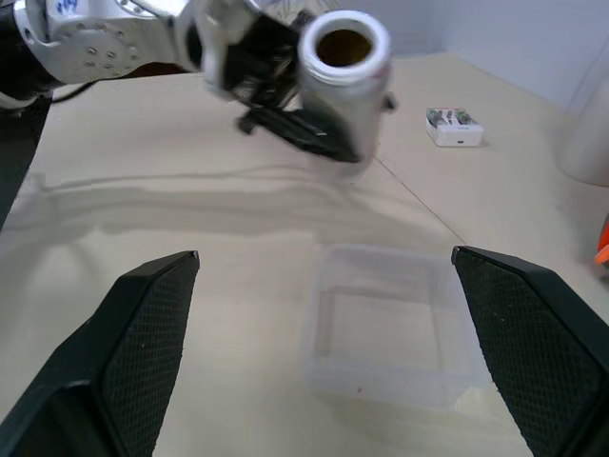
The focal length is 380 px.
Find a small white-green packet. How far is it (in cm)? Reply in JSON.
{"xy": [456, 125], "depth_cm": 54.2}
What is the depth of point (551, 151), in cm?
53.8
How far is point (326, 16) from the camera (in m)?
0.201
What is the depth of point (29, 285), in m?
0.330
